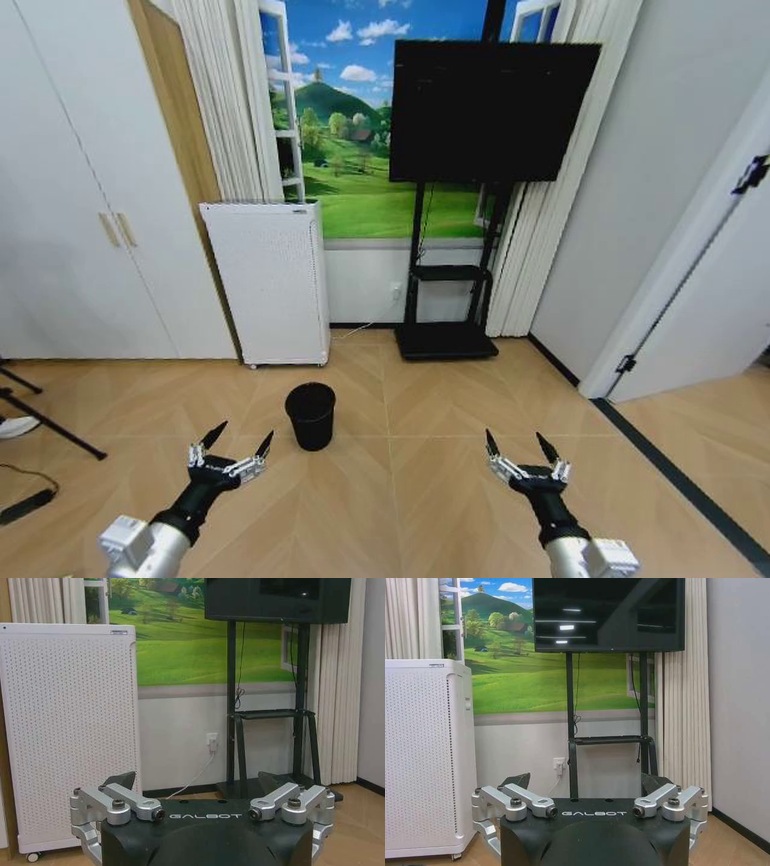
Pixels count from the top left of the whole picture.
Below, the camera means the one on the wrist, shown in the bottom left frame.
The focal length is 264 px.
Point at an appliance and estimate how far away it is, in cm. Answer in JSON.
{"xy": [70, 733], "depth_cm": 113.5}
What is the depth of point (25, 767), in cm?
111.8
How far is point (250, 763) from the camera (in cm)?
192.0
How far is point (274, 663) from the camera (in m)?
1.843
